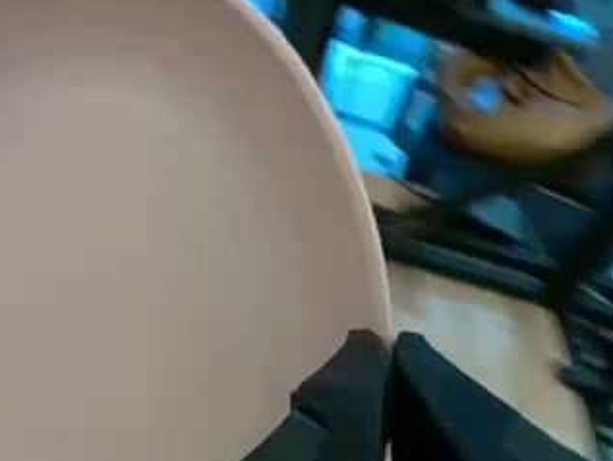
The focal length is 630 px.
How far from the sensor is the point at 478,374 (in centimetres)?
61.8

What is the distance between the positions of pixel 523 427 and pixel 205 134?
0.096 meters

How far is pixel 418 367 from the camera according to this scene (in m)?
0.088

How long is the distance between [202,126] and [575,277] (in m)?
0.617

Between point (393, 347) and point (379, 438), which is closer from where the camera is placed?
point (379, 438)

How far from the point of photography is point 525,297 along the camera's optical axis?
742 millimetres

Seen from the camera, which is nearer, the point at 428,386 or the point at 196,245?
the point at 428,386

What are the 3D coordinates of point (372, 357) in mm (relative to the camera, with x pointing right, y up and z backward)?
(10, -19, -92)

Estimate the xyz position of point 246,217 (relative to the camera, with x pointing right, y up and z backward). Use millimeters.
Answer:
(-13, 3, -138)

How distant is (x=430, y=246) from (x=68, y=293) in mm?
623

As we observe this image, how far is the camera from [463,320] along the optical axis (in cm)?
68.5

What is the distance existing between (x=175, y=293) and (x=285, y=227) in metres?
0.031

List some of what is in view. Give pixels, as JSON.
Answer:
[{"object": "pale pink plate", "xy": [51, 233]}]

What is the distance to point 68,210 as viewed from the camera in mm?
152

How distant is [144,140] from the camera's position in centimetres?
14.6

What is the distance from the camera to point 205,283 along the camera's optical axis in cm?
14.1

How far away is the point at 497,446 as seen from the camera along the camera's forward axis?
65 mm

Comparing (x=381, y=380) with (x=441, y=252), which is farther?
(x=441, y=252)
